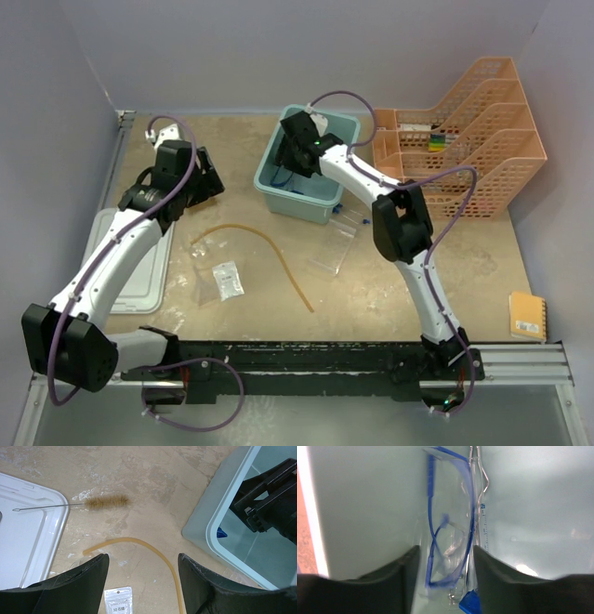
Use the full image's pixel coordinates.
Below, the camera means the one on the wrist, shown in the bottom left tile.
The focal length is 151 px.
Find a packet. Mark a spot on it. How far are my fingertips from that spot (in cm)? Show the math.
Where the fingertips would meet: at (142, 557), depth ≈ 14.8 cm
Packet: at (118, 604), depth ≈ 32.7 cm
Forward = object depth − fingertip depth = 32.7 − 14.8 = 17.9 cm
Right of the fingertips ≈ -6.3 cm
Down from the fingertips ≈ 13.4 cm
Straight-line distance = √(forward² + right² + down²) = √(17.9² + (-6.3)² + 13.4²) = 23.2 cm
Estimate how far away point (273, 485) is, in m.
0.233
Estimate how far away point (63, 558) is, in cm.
30.0
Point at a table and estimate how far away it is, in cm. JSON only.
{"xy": [157, 474], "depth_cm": 35.5}
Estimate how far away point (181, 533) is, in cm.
37.0
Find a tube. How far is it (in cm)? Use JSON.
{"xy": [150, 547], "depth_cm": 35.0}
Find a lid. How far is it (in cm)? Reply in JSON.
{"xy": [28, 533], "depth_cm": 27.2}
